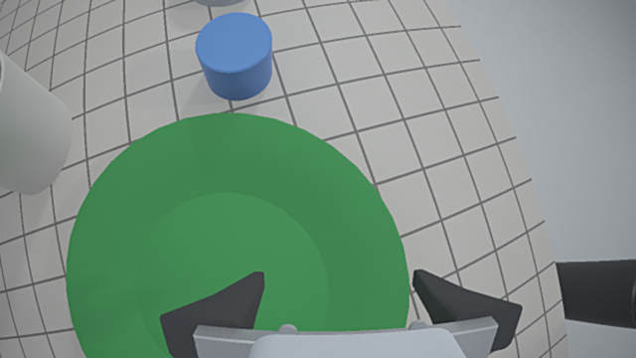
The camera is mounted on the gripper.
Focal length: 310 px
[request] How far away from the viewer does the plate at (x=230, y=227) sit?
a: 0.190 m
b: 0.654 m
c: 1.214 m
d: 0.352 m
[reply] a
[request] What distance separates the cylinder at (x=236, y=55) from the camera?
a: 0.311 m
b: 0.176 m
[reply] b
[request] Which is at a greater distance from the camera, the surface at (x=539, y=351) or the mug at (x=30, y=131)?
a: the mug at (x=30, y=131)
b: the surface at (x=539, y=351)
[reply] b
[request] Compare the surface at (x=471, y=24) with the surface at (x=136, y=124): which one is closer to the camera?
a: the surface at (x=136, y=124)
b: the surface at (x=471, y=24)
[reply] a
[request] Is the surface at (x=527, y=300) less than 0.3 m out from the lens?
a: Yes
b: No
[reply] a
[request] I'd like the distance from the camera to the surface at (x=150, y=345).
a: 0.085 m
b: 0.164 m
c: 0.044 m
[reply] b
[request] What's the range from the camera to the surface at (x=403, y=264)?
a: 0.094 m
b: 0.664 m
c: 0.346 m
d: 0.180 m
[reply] d
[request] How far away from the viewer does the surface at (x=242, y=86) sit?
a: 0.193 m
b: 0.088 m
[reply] a
